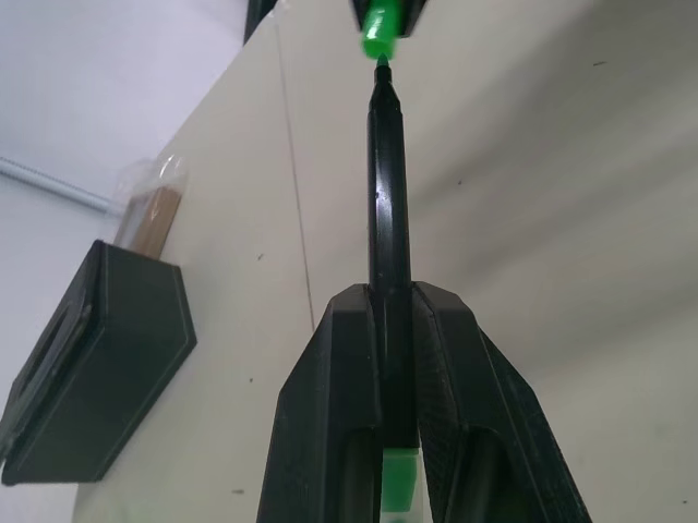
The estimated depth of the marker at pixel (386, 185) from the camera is 4.0in.
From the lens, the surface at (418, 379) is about 3.1in away.
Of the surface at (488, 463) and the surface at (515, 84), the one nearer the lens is the surface at (488, 463).
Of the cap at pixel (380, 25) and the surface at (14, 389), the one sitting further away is the surface at (14, 389).
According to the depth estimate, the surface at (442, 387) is 2.6in from the camera.
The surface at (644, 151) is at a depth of 6.5in.
